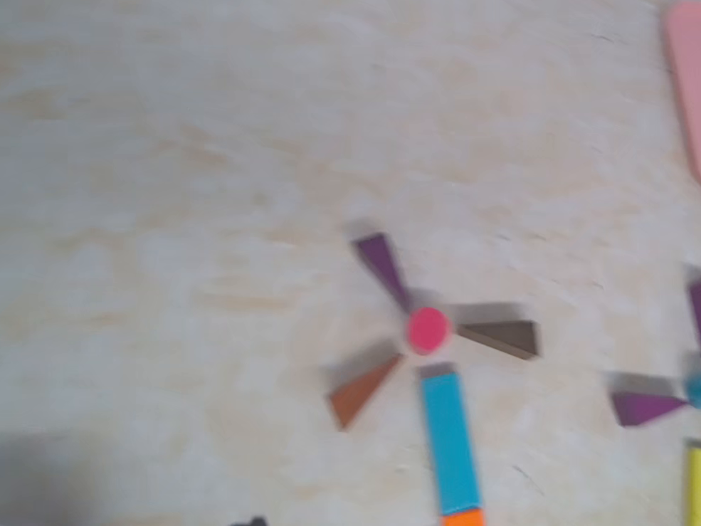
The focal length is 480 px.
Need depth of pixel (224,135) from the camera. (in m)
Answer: 0.417 m
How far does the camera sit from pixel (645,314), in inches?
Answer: 14.4 in
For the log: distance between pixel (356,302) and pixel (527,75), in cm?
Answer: 26.1 cm
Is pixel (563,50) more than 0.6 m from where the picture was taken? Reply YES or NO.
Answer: NO
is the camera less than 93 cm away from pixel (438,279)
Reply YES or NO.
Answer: YES
